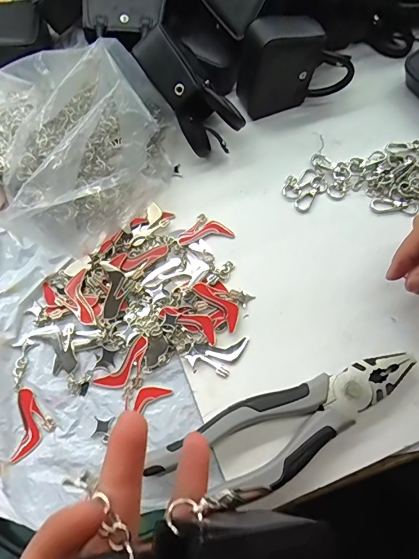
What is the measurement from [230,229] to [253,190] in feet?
0.151

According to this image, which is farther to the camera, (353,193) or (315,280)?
(353,193)

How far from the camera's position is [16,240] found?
1.073ft

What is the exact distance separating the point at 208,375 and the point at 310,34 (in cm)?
28.4

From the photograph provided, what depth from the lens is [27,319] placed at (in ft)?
1.017

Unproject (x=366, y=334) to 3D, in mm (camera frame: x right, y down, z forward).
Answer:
(118, 41, 301)

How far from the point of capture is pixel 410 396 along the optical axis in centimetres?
28.2

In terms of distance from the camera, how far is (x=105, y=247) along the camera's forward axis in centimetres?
32.2

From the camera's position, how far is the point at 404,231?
1.111 feet

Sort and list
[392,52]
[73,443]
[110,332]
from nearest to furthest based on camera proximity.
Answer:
[73,443] → [110,332] → [392,52]

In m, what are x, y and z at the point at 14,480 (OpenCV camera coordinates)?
(-0.126, 0.131, 0.260)

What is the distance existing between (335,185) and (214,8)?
0.195m

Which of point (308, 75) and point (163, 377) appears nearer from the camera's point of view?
point (163, 377)

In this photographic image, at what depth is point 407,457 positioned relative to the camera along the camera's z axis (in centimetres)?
26.7

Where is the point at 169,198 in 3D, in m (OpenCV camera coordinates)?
(-0.035, -0.071, 0.347)

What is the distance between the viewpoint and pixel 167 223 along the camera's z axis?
13.10 inches

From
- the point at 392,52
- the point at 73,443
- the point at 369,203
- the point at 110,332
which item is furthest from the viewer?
the point at 392,52

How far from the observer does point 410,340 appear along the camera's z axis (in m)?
0.298

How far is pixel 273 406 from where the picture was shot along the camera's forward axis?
0.264 m

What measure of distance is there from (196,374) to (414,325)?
0.556 ft

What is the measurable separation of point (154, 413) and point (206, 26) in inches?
14.57

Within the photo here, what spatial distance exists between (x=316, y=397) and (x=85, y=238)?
0.217 m

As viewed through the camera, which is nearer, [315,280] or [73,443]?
[73,443]
